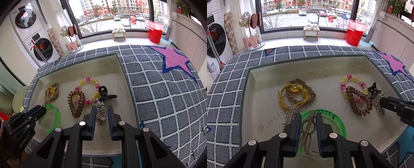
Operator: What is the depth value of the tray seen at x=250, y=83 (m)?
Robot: 0.171 metres
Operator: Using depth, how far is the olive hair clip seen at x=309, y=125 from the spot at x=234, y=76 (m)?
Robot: 0.229 metres
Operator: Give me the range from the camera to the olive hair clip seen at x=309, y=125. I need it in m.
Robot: 0.117 metres
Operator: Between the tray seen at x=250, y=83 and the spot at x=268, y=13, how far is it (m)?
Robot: 1.862 metres
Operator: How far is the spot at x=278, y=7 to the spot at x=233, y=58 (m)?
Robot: 1.683 metres
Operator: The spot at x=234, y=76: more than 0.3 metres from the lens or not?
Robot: no
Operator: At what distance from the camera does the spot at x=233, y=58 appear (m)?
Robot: 0.262 metres
